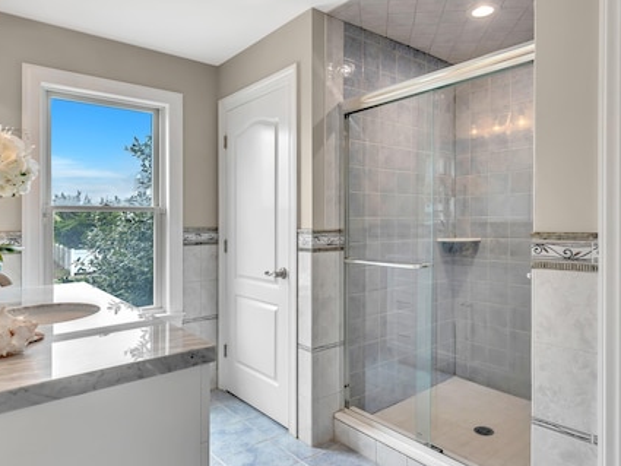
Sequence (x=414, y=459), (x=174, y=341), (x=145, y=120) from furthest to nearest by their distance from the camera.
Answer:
(x=145, y=120), (x=414, y=459), (x=174, y=341)

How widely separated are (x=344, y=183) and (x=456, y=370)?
1527 mm

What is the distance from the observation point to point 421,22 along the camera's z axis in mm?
2463

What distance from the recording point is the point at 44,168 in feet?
8.68

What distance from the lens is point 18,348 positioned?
42.1 inches

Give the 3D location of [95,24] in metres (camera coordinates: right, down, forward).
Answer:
(-1.26, -1.24, 2.58)

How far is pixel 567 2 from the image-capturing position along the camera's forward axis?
1.29 m

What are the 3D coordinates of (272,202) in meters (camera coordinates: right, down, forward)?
(-0.23, -0.20, 2.69)

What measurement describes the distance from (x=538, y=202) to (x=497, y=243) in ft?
5.10

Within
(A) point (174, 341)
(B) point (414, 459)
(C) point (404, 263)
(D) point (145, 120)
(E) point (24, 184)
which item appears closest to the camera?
(A) point (174, 341)

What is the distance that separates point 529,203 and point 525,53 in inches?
54.1

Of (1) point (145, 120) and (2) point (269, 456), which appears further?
(1) point (145, 120)

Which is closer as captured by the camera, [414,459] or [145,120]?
[414,459]

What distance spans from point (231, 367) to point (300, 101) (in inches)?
75.4

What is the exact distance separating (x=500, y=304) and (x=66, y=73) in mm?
3101

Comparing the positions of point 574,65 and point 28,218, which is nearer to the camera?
point 574,65

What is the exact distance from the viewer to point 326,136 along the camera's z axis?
7.91 feet

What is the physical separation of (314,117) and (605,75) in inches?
57.3

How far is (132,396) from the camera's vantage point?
1.02 m

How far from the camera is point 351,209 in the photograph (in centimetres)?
250

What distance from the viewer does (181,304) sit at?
309 cm

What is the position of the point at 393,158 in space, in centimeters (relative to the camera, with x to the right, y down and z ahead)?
(50, -45, 249)

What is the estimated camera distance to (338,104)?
8.06 feet
